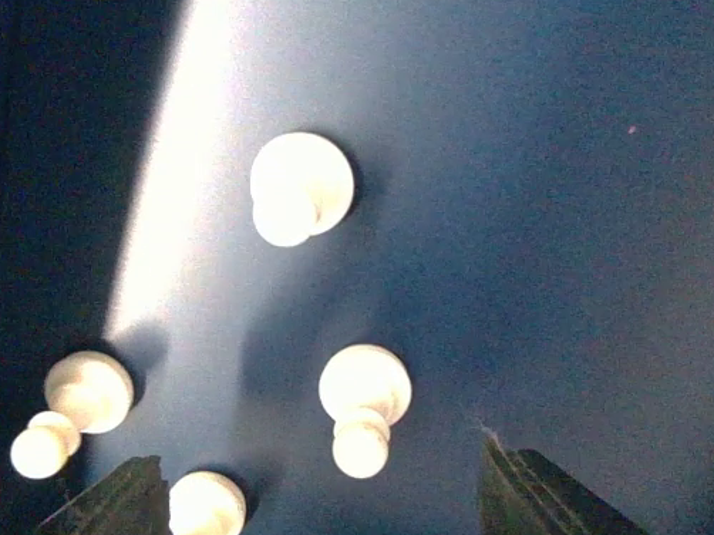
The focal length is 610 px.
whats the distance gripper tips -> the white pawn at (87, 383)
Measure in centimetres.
around 4.9 cm
